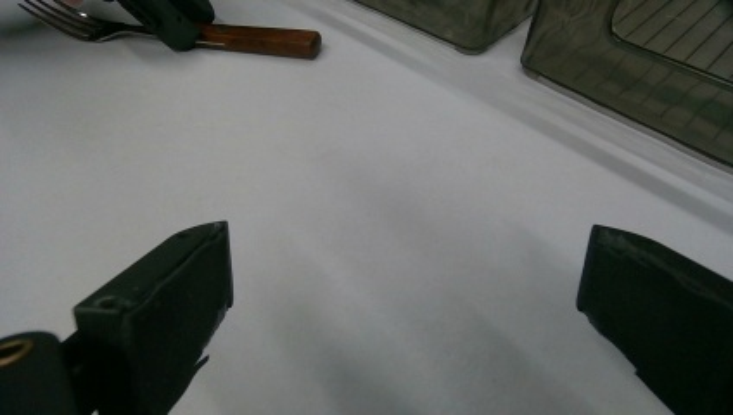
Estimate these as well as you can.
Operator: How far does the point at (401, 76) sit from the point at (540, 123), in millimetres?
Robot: approx. 74 millimetres
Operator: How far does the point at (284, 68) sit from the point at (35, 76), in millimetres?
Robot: approx. 156 millimetres
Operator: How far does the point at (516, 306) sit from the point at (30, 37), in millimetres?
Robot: approx. 344 millimetres
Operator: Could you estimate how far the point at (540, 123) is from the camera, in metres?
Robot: approx. 0.173 metres
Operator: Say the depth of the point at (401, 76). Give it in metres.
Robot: approx. 0.200 metres
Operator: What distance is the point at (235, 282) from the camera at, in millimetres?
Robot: approx. 137 millimetres
